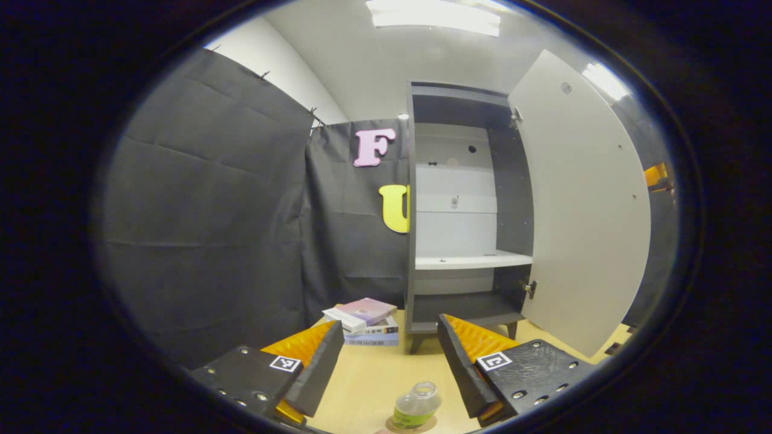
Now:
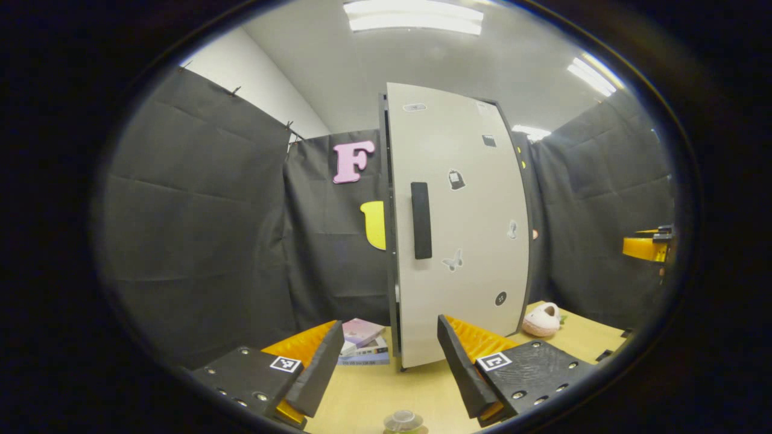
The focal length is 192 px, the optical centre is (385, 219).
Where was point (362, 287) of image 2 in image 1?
[375, 268]
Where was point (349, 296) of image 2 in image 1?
[361, 276]
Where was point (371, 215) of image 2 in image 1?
[389, 198]
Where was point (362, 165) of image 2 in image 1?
[382, 151]
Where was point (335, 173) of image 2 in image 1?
[356, 157]
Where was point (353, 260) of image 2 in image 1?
[369, 241]
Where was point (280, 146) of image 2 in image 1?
[304, 129]
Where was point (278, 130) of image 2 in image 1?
[303, 114]
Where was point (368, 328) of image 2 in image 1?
[379, 307]
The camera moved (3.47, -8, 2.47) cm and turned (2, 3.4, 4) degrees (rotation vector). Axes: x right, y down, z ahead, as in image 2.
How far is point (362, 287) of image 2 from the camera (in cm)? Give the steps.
Same point in image 1: (375, 268)
Lens distortion: too large to triangulate
Depth by eye ≈ 108.3 cm
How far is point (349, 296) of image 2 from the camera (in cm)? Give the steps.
Same point in image 1: (361, 276)
Lens distortion: too large to triangulate
Depth by eye ≈ 107.0 cm
